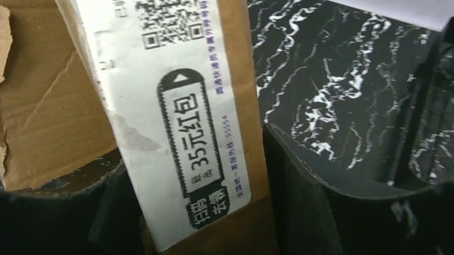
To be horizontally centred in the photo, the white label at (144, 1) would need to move right.
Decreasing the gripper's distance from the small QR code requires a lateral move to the left.
